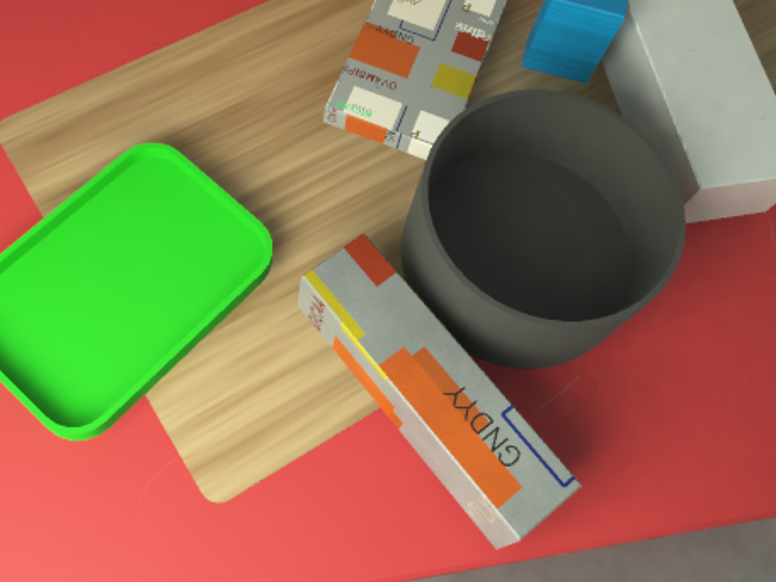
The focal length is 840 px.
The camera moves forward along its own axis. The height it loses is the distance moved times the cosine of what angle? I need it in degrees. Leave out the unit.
24
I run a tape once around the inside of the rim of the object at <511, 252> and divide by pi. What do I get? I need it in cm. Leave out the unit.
11
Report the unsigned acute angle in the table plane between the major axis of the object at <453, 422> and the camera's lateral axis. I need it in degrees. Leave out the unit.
50
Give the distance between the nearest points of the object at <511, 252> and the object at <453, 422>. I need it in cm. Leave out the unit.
1
